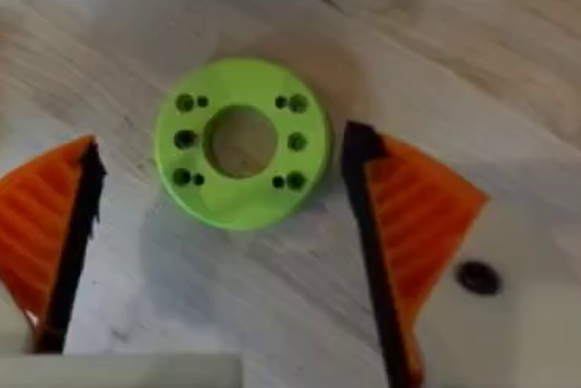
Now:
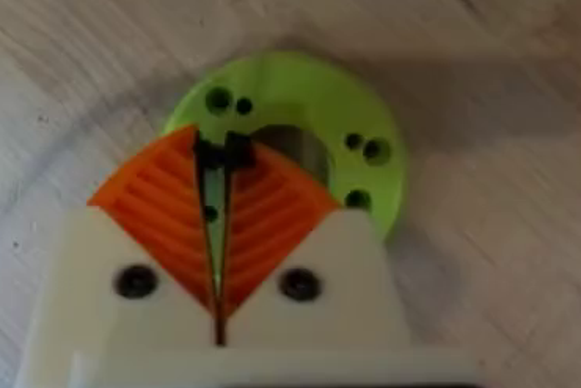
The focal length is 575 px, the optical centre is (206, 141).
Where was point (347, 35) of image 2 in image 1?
[254, 40]
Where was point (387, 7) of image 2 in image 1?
[276, 17]
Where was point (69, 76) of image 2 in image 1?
[74, 105]
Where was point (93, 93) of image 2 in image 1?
[91, 113]
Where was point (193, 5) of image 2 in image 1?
[148, 43]
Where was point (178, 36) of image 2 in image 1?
[141, 65]
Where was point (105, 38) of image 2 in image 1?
[94, 76]
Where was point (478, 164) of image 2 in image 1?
[363, 108]
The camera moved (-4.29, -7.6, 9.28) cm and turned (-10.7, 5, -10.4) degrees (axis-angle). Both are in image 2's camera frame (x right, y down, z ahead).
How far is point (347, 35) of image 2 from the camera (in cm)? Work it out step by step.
Match in image 1: (254, 40)
Lens distortion: small
Without the rotation = (254, 40) rotated by (10.7, -5, 10.4) degrees = (233, -68)
Disparity in x = 233 - 347 = -114 px
Pixels from centre = 233 - 206 = 27 px
Depth = (focal length * move right - pixels from centre * move ahead) / disparity = (575 * (-4.29) - 27 * 9.28) / (-114) = (-2466.75 - 250.56) / (-114) = -2717.31 / (-114) = 23.8 cm
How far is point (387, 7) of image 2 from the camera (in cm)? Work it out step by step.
Match in image 1: (276, 17)
Lens distortion: small
Without the rotation = (276, 17) rotated by (10.7, -5, 10.4) degrees = (260, -88)
Disparity in x = 260 - 387 = -127 px
Pixels from centre = 260 - 206 = 54 px
Depth = (focal length * move right - pixels from centre * move ahead) / disparity = (575 * (-4.29) - 54 * 9.28) / (-127) = (-2466.75 - 501.12) / (-127) = -2967.87 / (-127) = 23.4 cm
